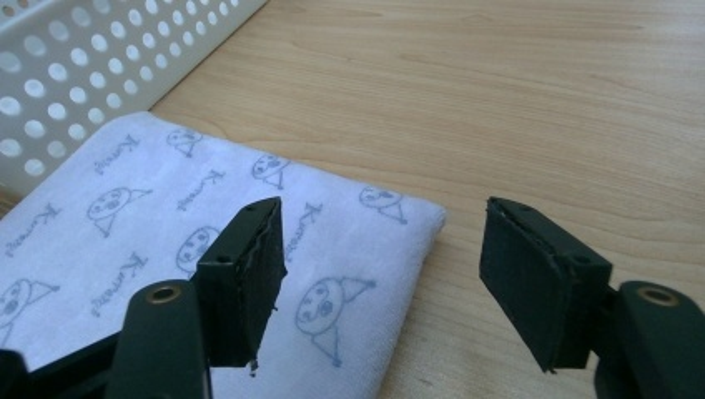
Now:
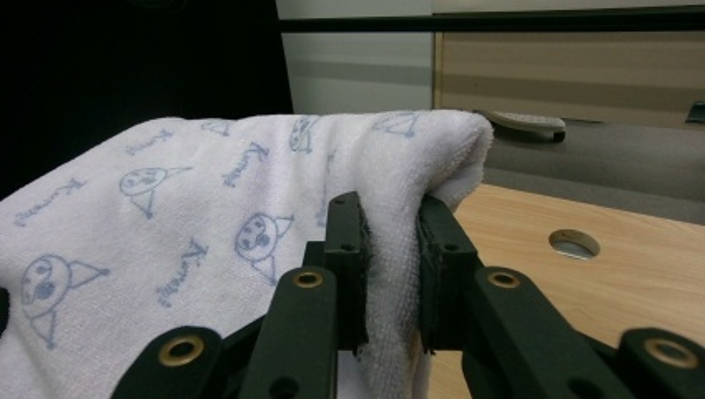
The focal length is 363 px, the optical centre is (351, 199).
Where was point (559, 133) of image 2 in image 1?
out of view
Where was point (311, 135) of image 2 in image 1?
moved
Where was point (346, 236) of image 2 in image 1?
on the gripper
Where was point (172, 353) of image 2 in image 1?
on the gripper
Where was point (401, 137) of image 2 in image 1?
moved
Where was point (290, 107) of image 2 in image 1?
out of view
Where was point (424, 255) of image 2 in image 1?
on the gripper
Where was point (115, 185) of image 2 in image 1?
moved
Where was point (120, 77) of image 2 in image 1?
out of view
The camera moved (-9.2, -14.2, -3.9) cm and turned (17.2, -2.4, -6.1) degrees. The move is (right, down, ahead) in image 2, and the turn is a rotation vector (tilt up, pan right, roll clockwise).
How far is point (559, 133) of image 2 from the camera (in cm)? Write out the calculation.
Match in image 1: out of view, so can't triangulate
Estimated depth ≈ 172.7 cm
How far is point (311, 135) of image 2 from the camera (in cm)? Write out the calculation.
Match in image 1: it moved, so can't triangulate
Estimated depth ≈ 15.4 cm
